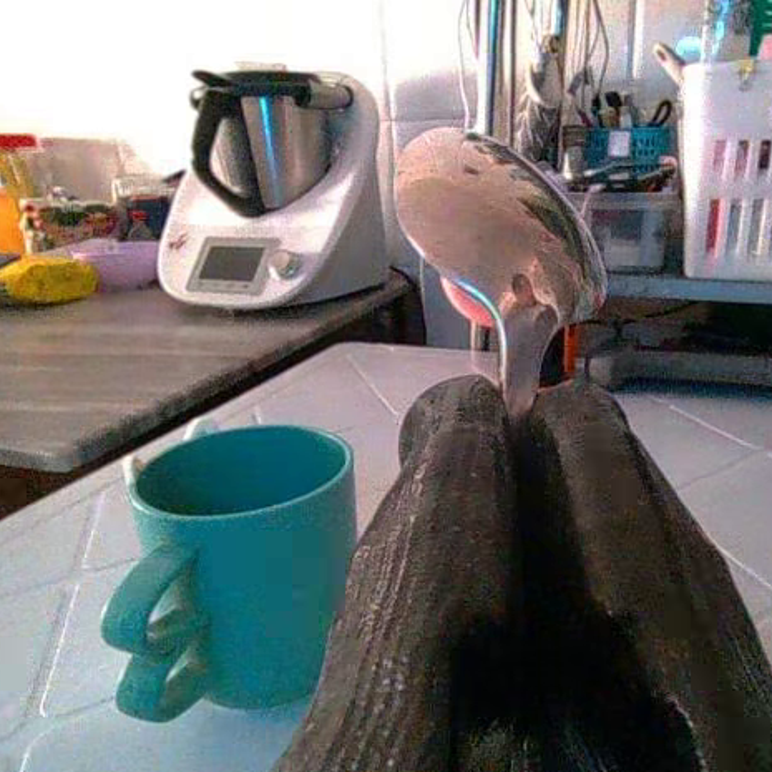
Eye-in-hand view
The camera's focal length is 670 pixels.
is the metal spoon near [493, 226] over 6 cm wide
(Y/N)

N

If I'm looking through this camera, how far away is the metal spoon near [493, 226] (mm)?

Depth: 121 mm.

